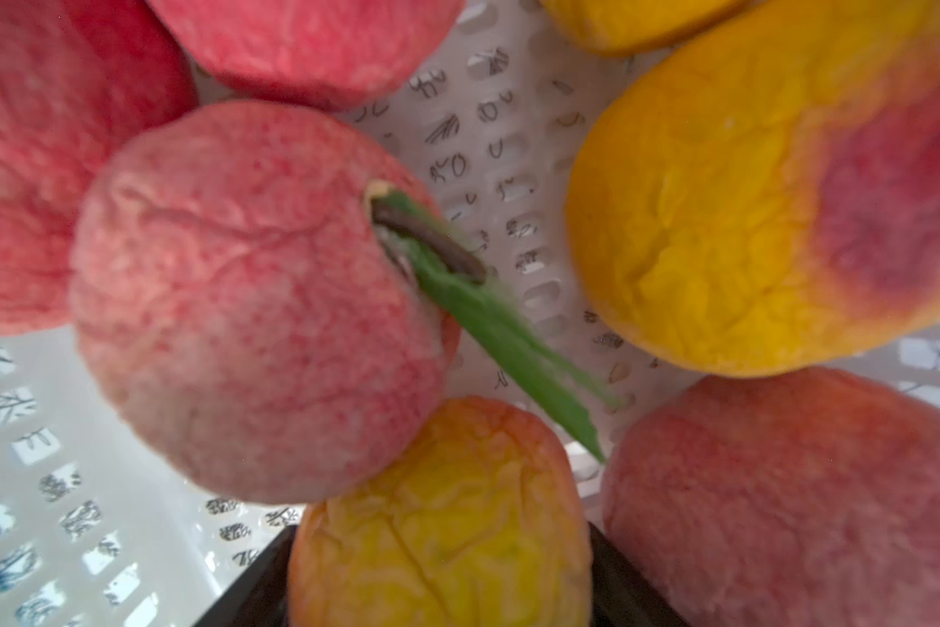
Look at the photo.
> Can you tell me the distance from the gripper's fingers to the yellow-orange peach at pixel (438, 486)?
3.9 centimetres
